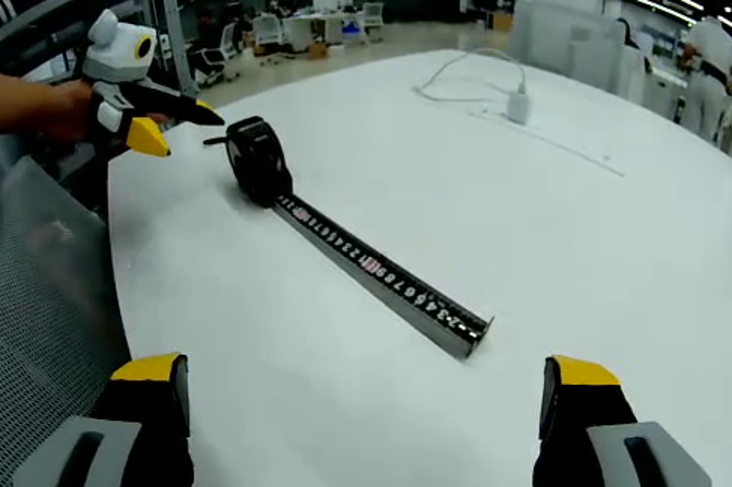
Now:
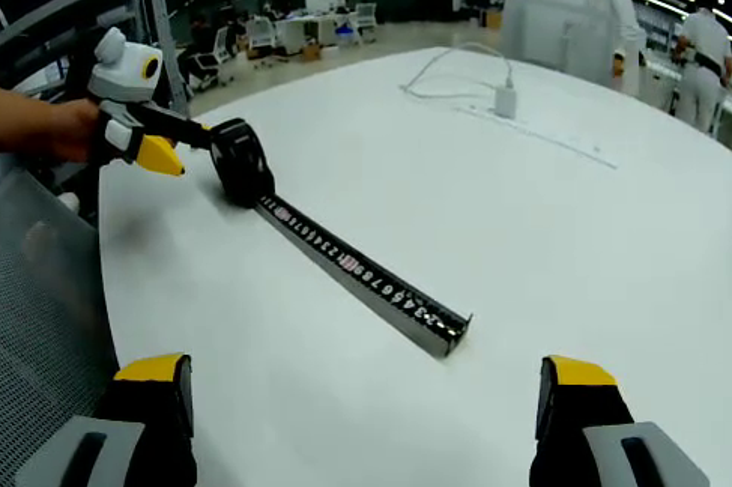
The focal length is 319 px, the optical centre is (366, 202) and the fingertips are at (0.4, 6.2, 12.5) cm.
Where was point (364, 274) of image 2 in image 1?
[386, 276]
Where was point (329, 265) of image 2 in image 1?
[351, 266]
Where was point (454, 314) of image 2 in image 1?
[476, 317]
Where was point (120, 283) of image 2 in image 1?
[131, 280]
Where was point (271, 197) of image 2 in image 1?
[289, 197]
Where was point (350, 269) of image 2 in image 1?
[373, 271]
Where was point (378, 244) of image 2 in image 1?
[398, 245]
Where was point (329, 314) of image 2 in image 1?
[351, 315]
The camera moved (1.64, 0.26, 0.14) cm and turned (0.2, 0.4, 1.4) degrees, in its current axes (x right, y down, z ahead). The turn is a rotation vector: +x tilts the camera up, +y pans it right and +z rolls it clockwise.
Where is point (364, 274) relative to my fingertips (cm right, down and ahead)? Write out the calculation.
Match in image 1: (386, 276)
Lens distortion: small
Corrected for the turn = (386, 276) rotated by (-0.2, -0.4, -1.4) degrees = (386, 277)
Shift in x = 386 - 364 = 22 px
Pixels from centre = 386 - 366 = 20 px
Depth = (focal length * move right - pixels from centre * move ahead) / shift = (319 * 1.64 - 20 * 0.14) / 22 = (523.16 - 2.8) / 22 = 520.36 / 22 = 23.7 cm
Right of the camera = (x - centre x) * depth / focal length = (364 - 366) * 23.7 / 319 = -0.1 cm
Down from the camera = (y - centre y) * depth / focal length = (274 - 202) * 23.7 / 319 = 5.3 cm
From the fingertips = (right, down, depth) - fingertips = (-0.1, 5.3, 23.7) - (0.4, 6.2, 12.5) = (-0.5, -0.9, 11.2) cm
Between the fingers? no
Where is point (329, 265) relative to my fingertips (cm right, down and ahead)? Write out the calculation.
Match in image 1: (351, 266)
Lens distortion: small
Corrected for the turn = (351, 266) rotated by (-0.2, -0.4, -1.4) degrees = (350, 268)
Shift in x = 350 - 329 = 21 px
Pixels from centre = 350 - 366 = -16 px
Depth = (focal length * move right - pixels from centre * move ahead) / shift = (319 * 1.64 - (-16) * 0.14) / 21 = (523.16 - (-2.24)) / 21 = 525.4 / 21 = 25.0 cm
Right of the camera = (x - centre x) * depth / focal length = (329 - 366) * 25.0 / 319 = -2.9 cm
Down from the camera = (y - centre y) * depth / focal length = (265 - 202) * 25.0 / 319 = 4.9 cm
From the fingertips = (right, down, depth) - fingertips = (-2.9, 4.9, 25.0) - (0.4, 6.2, 12.5) = (-3.3, -1.3, 12.5) cm
Between the fingers? no
